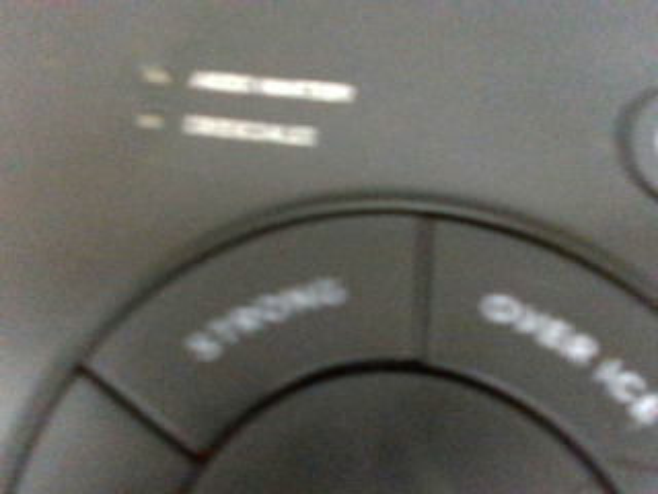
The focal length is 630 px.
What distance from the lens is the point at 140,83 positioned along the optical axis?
0.06 m

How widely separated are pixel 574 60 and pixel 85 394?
53 millimetres

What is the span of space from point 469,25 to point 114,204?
38 mm

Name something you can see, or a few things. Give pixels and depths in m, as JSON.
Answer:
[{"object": "keurig machine", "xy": [330, 124], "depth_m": 0.059}]

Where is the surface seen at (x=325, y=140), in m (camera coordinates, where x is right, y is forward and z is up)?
(-0.001, 0.059, 0.010)

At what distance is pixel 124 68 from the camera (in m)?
0.06

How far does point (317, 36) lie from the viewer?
0.06 metres

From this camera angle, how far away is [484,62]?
0.198 feet

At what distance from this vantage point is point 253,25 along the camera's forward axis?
0.206 ft

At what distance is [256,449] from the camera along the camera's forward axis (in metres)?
0.05

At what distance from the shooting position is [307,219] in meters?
0.06

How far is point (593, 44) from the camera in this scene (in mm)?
61

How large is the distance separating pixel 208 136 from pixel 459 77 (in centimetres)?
2.4

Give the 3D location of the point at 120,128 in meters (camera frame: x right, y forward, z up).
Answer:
(-0.021, 0.060, 0.011)
